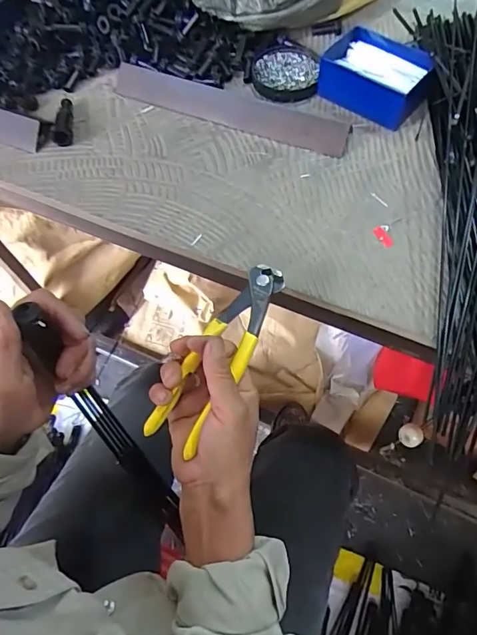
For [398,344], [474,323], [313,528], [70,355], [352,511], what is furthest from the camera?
[352,511]

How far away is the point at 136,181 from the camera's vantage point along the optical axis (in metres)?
0.49

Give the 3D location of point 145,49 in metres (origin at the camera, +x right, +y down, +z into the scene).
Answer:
(-0.119, -0.342, 0.575)

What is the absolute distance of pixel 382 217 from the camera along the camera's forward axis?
0.45 meters

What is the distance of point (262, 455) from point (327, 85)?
441mm

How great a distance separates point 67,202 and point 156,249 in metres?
0.11

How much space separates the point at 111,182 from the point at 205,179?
0.337ft

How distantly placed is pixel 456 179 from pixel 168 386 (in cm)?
33.7

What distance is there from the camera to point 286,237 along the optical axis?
44.5 cm

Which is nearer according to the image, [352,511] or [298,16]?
[298,16]

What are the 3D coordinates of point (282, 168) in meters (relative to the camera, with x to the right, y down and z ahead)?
(0.047, -0.160, 0.484)

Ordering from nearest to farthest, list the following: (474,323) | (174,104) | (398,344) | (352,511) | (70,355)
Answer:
(70,355)
(474,323)
(398,344)
(174,104)
(352,511)

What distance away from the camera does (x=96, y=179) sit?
497 mm

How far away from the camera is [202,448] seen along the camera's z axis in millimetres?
323

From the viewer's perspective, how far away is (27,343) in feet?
1.00

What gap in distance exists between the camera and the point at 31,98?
56.4cm

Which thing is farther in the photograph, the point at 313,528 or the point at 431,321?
the point at 313,528

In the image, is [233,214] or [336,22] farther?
[336,22]

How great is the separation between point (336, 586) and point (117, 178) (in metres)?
0.95

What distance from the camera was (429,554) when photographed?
101.1cm

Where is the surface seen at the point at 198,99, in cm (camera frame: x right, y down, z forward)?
(-4.7, -25.5, 52.8)

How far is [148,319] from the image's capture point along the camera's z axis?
118.5 centimetres

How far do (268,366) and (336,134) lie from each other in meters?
0.75
